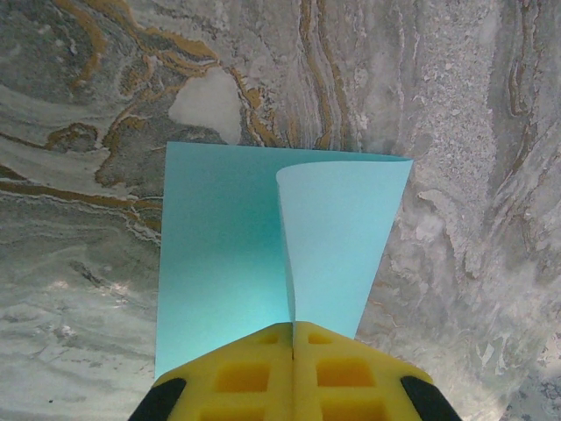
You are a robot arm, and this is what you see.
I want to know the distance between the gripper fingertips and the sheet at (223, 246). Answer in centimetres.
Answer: 4 centimeters
